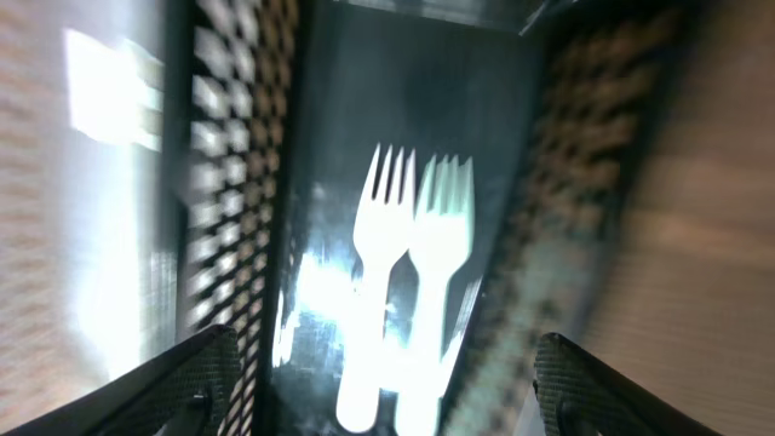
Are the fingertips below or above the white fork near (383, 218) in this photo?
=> below
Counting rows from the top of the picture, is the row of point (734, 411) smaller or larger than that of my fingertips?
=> larger
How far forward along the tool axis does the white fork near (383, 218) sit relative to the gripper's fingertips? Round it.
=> 11cm
